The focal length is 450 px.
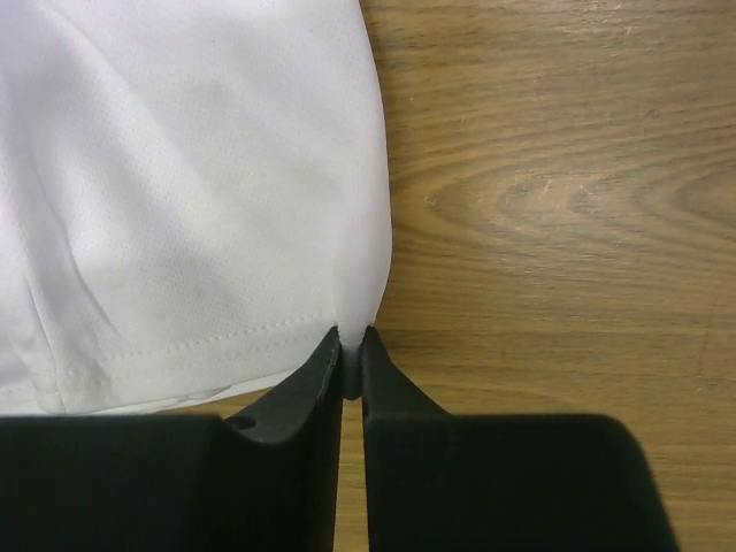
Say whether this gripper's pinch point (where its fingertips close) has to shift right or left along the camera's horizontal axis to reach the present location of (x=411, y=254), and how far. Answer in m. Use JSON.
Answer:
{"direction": "right", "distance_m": 0.018}

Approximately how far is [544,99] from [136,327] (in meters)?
0.14

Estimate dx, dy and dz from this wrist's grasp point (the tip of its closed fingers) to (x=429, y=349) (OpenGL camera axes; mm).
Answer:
(26, -4, -4)

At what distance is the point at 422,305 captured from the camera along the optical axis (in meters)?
0.15

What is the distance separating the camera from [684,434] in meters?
0.16

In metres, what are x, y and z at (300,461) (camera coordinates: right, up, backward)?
(-0.010, -0.025, -0.062)

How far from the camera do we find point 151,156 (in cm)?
12.5

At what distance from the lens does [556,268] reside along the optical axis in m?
0.14

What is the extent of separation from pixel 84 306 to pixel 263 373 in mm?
60

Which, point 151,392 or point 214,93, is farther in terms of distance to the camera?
point 151,392

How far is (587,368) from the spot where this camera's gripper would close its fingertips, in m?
0.08

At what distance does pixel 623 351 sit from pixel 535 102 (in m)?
0.09

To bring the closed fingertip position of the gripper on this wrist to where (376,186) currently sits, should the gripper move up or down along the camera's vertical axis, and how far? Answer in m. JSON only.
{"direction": "up", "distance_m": 0.045}

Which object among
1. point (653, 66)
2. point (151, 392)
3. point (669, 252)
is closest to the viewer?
point (653, 66)

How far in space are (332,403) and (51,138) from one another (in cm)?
10.7

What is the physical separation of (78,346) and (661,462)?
20.8cm

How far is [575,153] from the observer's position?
121mm

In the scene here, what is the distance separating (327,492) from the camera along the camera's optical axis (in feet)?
0.30

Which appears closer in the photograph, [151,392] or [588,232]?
[588,232]

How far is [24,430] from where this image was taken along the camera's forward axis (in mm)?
34

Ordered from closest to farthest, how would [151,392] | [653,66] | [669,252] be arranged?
[653,66], [669,252], [151,392]

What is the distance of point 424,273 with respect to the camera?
14.1 cm

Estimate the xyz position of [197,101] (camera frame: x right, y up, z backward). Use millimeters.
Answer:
(-46, 47, -119)

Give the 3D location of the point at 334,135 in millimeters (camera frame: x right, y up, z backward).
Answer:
(-10, 38, -120)

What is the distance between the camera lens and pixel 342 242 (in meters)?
0.13

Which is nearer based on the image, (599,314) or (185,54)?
(185,54)

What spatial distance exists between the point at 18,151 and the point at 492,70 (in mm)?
130
